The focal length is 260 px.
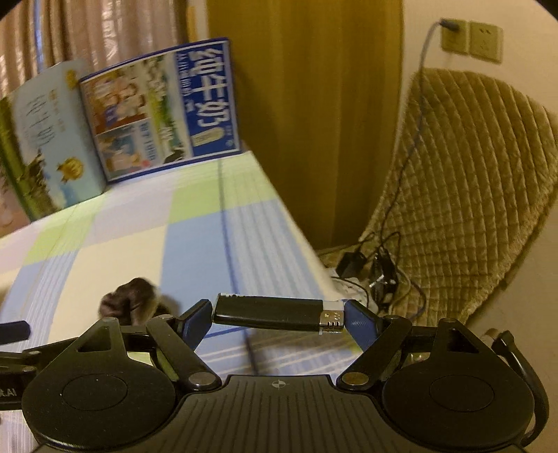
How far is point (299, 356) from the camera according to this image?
18.5cm

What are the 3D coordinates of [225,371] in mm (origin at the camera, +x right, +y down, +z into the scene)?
(-40, 99, 178)

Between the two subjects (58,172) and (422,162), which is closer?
(58,172)

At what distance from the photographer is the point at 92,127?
1.177ft

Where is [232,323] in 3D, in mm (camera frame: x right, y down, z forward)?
(-25, 45, 138)

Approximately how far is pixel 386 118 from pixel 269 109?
1.162 feet

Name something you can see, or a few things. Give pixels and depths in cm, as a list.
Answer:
- black lighter (275, 313): 13.9 cm

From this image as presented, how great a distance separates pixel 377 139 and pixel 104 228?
2.338 feet

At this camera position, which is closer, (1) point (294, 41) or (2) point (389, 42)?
(1) point (294, 41)

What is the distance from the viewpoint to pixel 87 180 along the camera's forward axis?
38.2 centimetres

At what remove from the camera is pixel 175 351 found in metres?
0.070

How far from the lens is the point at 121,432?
0.111ft

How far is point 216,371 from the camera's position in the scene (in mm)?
178

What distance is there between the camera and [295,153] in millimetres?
626

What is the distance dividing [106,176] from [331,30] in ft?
1.923

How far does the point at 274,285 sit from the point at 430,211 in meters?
0.493

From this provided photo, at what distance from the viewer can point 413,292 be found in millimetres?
602
